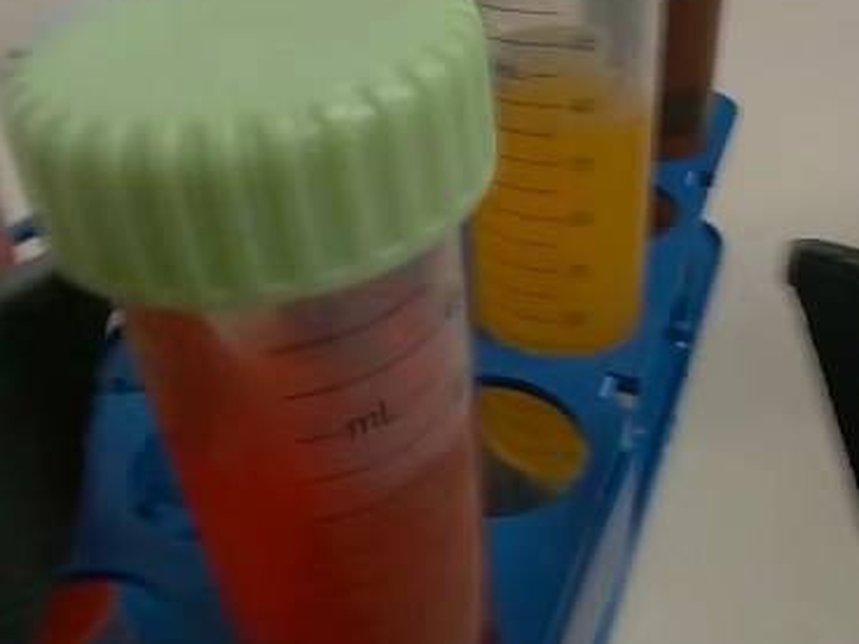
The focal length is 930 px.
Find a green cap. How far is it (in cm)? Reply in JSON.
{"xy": [263, 129], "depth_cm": 5.8}
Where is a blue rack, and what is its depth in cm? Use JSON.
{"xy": [565, 553], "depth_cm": 11.4}
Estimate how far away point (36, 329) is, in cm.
8.0
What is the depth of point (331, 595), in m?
0.084
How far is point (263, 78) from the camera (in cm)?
6.3
